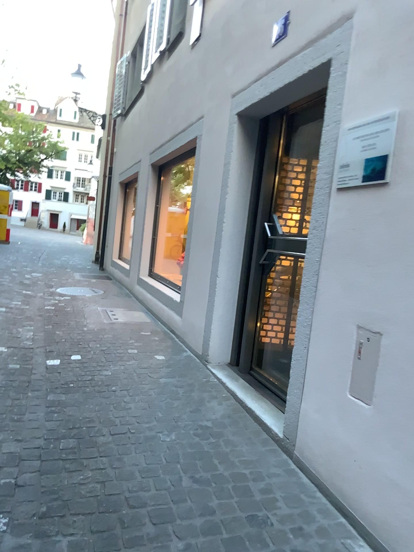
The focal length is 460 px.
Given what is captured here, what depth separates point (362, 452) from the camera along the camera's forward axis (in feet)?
6.26

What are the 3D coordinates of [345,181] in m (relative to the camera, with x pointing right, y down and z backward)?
(0.67, -0.43, -2.21)

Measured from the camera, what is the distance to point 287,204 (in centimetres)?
397

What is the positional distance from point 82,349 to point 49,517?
221 centimetres

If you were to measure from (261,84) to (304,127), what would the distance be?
96cm

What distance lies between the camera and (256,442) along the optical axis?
256 centimetres

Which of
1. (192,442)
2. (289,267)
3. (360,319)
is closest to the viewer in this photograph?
(360,319)

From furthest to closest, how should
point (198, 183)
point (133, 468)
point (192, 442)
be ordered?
1. point (198, 183)
2. point (192, 442)
3. point (133, 468)

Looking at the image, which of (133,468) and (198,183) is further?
(198,183)

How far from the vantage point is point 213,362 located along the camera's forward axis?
148 inches

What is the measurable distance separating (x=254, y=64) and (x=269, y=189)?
926 mm

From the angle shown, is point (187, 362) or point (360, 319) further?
point (187, 362)

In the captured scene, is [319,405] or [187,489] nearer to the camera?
[187,489]

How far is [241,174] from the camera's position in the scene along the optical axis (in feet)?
12.1

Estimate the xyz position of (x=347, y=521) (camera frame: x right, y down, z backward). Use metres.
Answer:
(0.60, 1.07, -1.94)

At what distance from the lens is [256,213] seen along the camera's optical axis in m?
3.69

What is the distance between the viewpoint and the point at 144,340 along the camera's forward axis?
4.38 m

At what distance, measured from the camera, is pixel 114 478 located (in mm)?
2080

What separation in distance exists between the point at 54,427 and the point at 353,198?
77.7 inches

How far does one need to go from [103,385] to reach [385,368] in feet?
6.56

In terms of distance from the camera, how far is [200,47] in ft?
15.9

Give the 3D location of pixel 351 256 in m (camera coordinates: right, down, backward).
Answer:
(0.67, -0.06, -2.11)

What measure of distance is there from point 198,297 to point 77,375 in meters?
1.32
